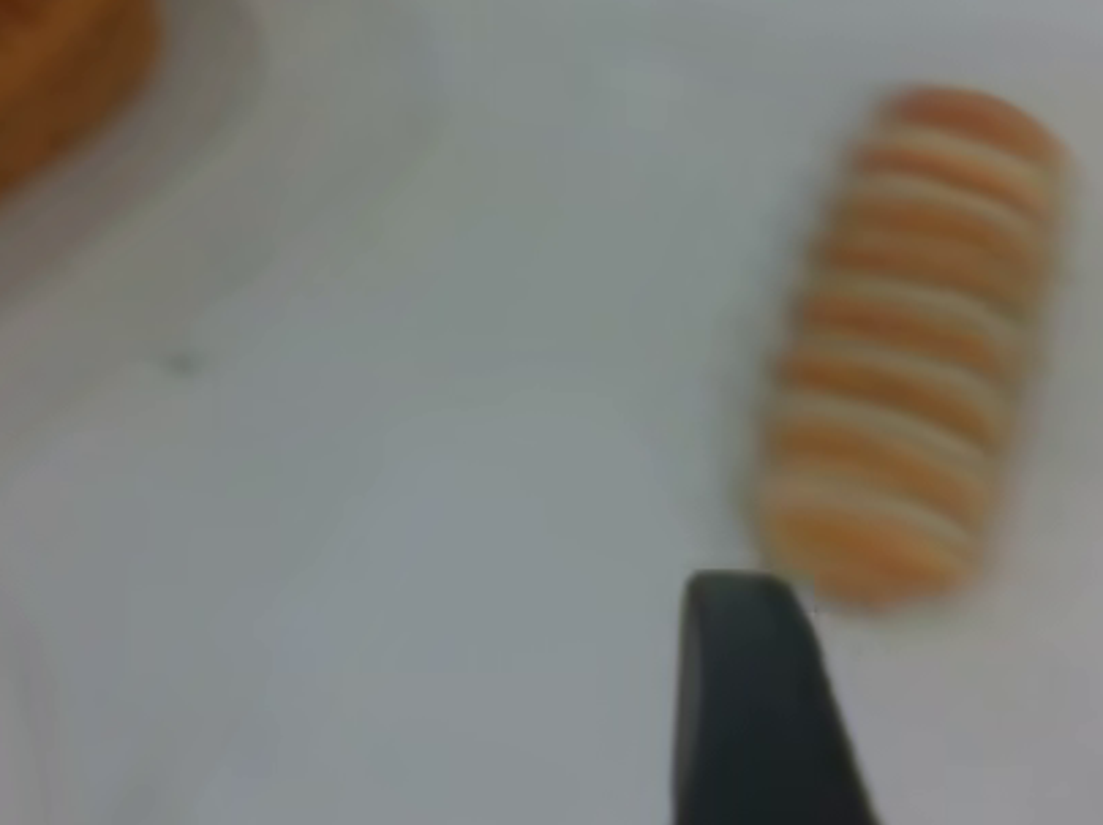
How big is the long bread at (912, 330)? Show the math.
True size ≈ 13.9 cm
Edges: (842, 604), (975, 90)
Size in the image = √((975 − 842)² + (604 − 90)²) = 531 px
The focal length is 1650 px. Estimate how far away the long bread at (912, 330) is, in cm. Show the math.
Distance from the camera = focal length × true size / size in the image = 1650 × 13.9 / 531 = 43.2 cm
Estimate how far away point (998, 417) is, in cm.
40.6
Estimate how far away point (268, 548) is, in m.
0.453
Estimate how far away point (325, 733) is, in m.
0.428
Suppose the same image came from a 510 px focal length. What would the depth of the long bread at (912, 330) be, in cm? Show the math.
Distance from the camera = focal length × true size / size in the image = 510 × 13.9 / 531 = 13.4 cm
